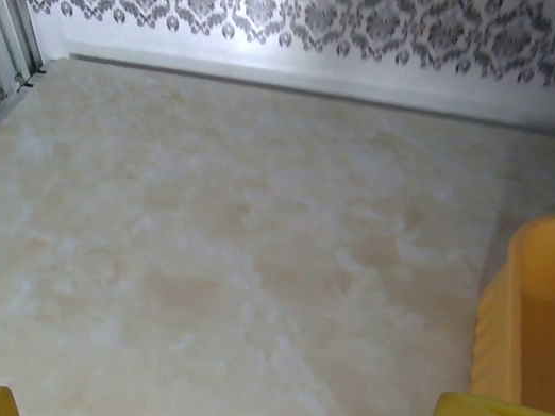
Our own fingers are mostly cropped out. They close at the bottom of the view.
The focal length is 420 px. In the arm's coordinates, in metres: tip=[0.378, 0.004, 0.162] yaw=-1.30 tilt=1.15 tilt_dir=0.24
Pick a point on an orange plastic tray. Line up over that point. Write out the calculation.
Orange plastic tray: at (532, 271)
Spot straight below the gripper: below the picture
Error right in the picture ≈ 0.223 m
Error up in the picture ≈ 0.144 m
Picture right, in the arm's axes = (cos(yaw), sin(yaw)) = (cos(-1.30), sin(-1.30)) = (0.267, -0.964)
Picture up, in the arm's axes = (-sin(yaw), cos(yaw)) = (0.964, 0.267)
Move = error right × picture right + error up × picture up = 0.223 × (0.267, -0.964) + 0.144 × (0.964, 0.267) = (0.198, -0.177) m
Goal = tip + move = (0.378, 0.004) + (0.198, -0.177) = (0.576, -0.173) m
Distance to move = √(0.198² + (-0.177)²) = 0.266 m
Already lined up (within 0.02 m)? 0.266 ≥ 0.02, so no
